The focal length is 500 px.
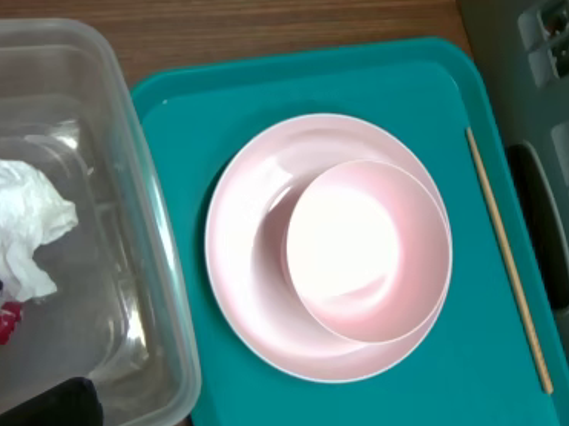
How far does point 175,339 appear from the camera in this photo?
0.745 ft

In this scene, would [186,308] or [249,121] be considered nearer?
[186,308]

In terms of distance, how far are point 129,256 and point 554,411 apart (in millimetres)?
368

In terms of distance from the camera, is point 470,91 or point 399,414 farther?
point 470,91

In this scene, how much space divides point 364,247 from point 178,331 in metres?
0.18

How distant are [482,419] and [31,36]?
15.35 inches

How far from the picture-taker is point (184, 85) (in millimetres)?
341

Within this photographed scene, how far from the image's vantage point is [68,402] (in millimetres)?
88

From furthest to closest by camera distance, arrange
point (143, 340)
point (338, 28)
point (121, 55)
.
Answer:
point (338, 28) → point (121, 55) → point (143, 340)

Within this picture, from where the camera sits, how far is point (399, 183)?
13.95 inches

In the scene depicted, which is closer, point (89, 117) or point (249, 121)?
point (89, 117)

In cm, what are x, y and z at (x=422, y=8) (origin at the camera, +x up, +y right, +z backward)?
(18.0, 12.2, -43.1)

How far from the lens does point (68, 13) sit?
1.109 feet

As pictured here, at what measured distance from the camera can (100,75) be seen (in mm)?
238

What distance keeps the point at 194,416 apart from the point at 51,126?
194 mm

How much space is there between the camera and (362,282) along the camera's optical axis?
361 mm

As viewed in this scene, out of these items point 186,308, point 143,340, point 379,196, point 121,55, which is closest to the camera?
point 186,308

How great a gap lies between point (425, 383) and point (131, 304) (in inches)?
8.72

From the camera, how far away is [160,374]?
0.29 metres

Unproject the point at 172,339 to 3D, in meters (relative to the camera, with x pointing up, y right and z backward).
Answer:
(-0.057, -0.050, -0.230)

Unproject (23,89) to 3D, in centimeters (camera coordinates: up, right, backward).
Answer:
(6.4, -13.5, -27.8)

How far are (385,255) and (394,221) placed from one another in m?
0.03

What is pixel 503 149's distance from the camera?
41.2 centimetres
